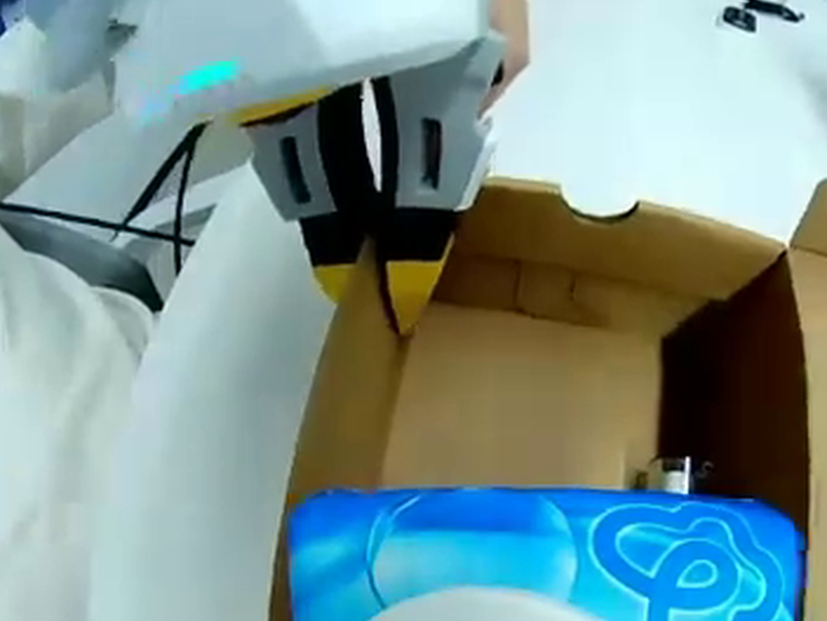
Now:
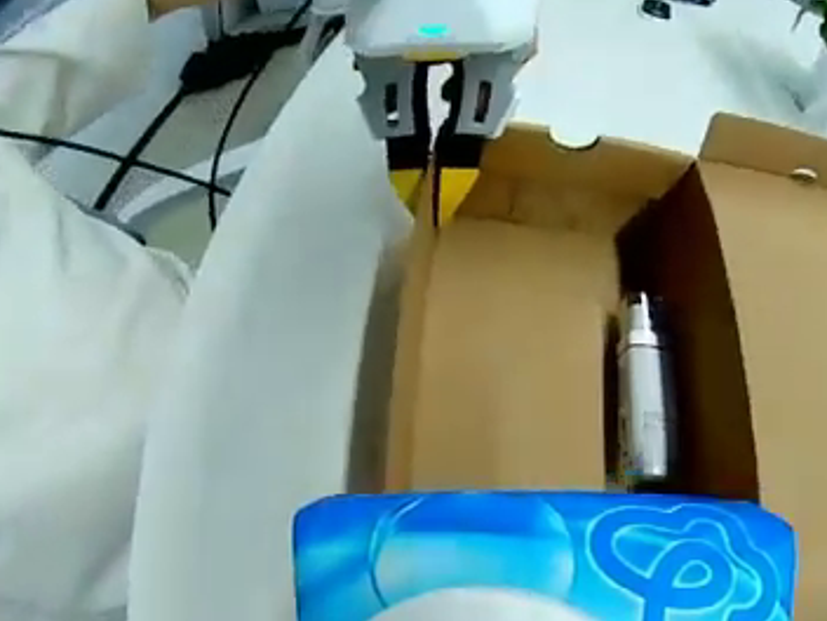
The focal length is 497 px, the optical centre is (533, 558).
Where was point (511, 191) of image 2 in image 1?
[509, 275]
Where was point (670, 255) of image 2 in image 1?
[731, 393]
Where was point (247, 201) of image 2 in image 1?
[205, 260]
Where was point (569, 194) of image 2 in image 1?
[595, 283]
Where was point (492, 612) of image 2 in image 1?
moved
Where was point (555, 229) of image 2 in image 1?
[578, 324]
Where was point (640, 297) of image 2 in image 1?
[677, 457]
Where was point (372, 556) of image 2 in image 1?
moved
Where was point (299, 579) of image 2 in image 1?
moved
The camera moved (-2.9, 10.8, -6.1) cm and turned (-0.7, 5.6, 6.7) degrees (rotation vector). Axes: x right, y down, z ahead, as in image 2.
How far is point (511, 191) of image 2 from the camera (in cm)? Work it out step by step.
Same point in image 1: (509, 275)
Lens distortion: too large to triangulate
Estimated depth ~ 25.4 cm
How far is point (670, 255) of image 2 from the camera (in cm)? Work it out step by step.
Same point in image 1: (731, 393)
Lens distortion: too large to triangulate
Estimated depth ~ 26.0 cm
